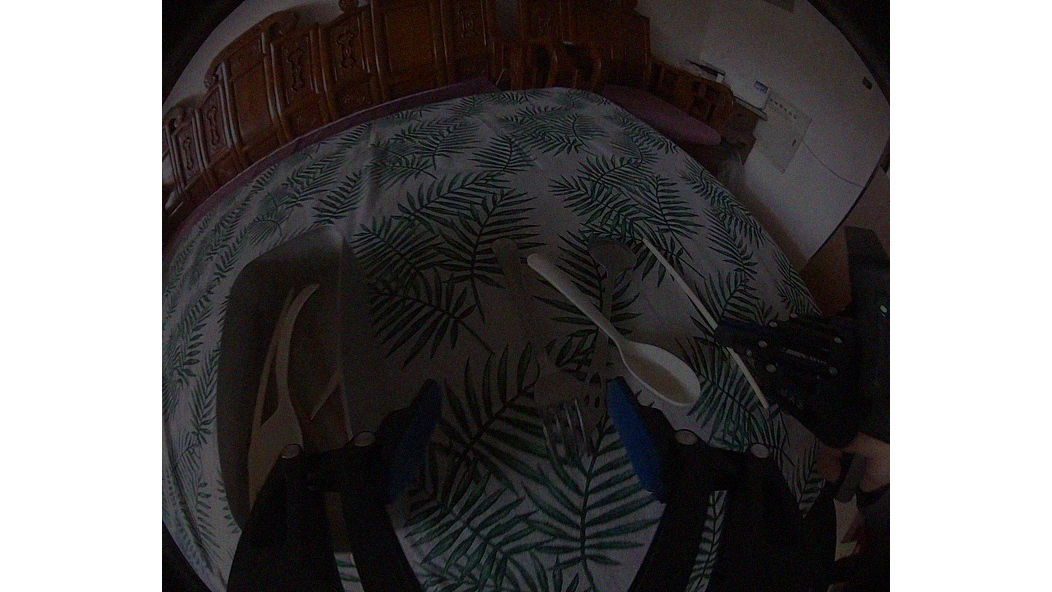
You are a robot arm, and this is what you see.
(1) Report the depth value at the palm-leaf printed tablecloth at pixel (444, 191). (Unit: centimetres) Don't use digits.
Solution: Twenty-six centimetres
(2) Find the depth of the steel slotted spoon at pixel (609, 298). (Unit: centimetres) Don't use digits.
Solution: Twenty centimetres
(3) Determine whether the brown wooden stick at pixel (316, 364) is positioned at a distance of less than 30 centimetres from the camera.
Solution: Yes
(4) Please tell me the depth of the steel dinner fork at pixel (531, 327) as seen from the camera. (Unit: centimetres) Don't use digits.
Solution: Nineteen centimetres
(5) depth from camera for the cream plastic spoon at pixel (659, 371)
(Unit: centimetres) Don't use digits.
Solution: Seventeen centimetres
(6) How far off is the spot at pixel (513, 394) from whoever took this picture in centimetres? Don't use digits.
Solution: Seventeen centimetres
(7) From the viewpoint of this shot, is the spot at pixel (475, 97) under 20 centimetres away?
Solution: No
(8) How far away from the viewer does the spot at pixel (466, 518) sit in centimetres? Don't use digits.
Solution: Twelve centimetres
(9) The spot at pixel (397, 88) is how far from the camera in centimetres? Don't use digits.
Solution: Seventy-four centimetres
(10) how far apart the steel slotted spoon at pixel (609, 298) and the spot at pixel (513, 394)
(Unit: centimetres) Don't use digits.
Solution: Ten centimetres
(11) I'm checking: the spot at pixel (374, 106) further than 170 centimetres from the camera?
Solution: No
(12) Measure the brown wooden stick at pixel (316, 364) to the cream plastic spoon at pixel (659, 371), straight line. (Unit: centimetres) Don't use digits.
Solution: Twenty-four centimetres
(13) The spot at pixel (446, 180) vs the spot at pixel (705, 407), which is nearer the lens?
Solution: The spot at pixel (705, 407)
